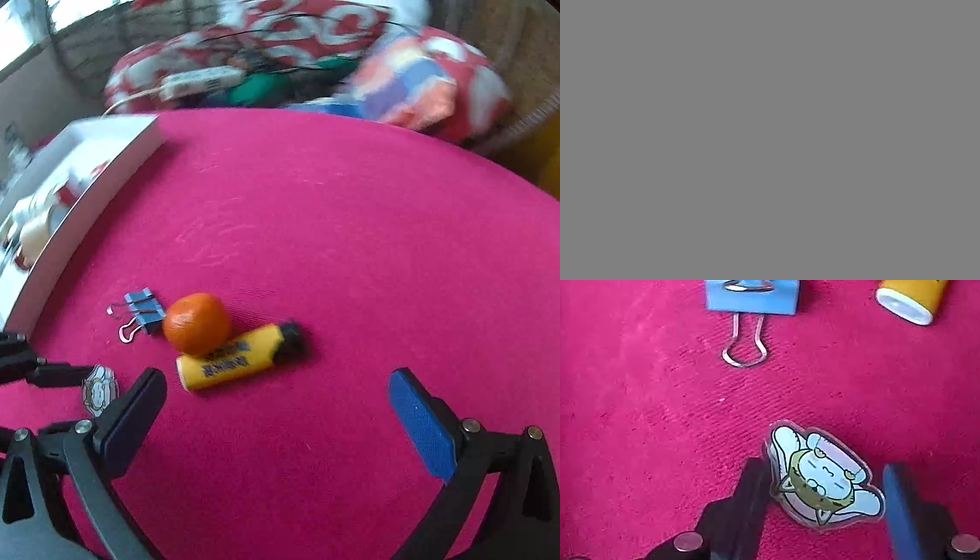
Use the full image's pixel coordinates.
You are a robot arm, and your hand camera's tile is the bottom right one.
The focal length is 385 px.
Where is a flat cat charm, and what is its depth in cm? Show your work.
Position in the image: (826, 483)
Endpoints: (816, 429), (832, 528)
Apparent size = √((832 - 816)² + (528 - 429)²) = 100 px
Physical size ≈ 3.0 cm
Depth = focal length · physical size / apparent size = 385 · 3.0 / 100 = 11.6 cm
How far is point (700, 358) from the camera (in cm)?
12.7
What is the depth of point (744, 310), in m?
0.130
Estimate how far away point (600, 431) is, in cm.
11.5
